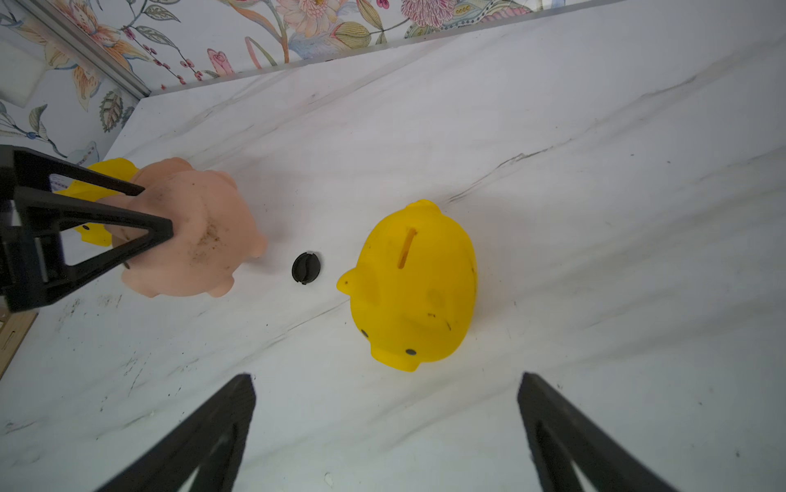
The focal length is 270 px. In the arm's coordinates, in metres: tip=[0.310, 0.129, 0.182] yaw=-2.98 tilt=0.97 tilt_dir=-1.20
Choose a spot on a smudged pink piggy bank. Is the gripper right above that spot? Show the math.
Smudged pink piggy bank: pixel (189, 265)
Going straight down, the gripper lands at: (441, 389)
Error right in the image ≈ -0.189 m
Error up in the image ≈ 0.085 m
Image right, in the arm's axes = (cos(yaw), sin(yaw)) = (cos(-2.98), sin(-2.98)) = (-0.987, -0.161)
Image up, in the arm's axes = (-sin(yaw), cos(yaw)) = (0.161, -0.987)
Move = error right · image right + error up · image up = -0.189 · (-0.987, -0.161) + 0.085 · (0.161, -0.987) = (0.200, -0.053) m
New position = tip + move = (0.310, 0.129) + (0.200, -0.053) = (0.510, 0.076) m
Length of the move = √(0.200² + (-0.053)²) = 0.207 m
Lined up (within 0.02 m)? 0.207 ≥ 0.02, so no
